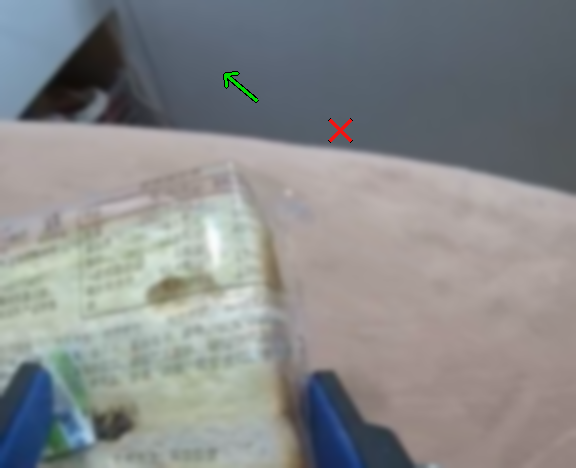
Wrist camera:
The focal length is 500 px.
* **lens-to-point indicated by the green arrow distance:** 81.4 centimeters
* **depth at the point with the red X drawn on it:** 82.8 centimeters
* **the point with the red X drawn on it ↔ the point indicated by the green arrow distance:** 21.3 centimeters
